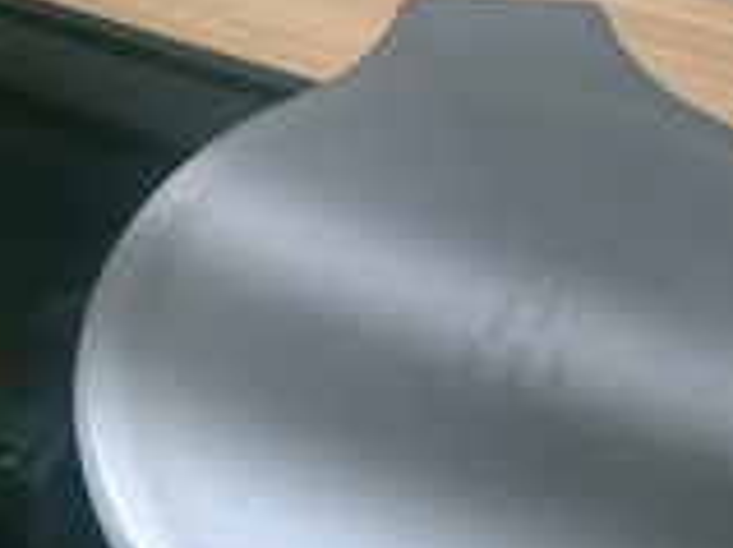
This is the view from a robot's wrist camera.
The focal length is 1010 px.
Operator: What distance is the spot at pixel <597, 476> from the camera at? Round it.
Robot: 7cm
Operator: What distance is the spot at pixel <394, 2> from the camera at? Round it.
Robot: 37cm
Operator: What distance is the white cap near <518, 416> from the camera at? Round it.
Robot: 7cm
Operator: What distance is the spot at pixel <214, 453> from the camera at? Round it.
Robot: 7cm
Operator: What distance is the spot at pixel <237, 329> from the camera at? Round it.
Robot: 8cm
Operator: What distance is the spot at pixel <265, 154> from the camera at? Round it.
Robot: 9cm
Operator: Distance of the white cap near <518, 416> relative to the spot at pixel <122, 513>? Round it.
Robot: 3cm
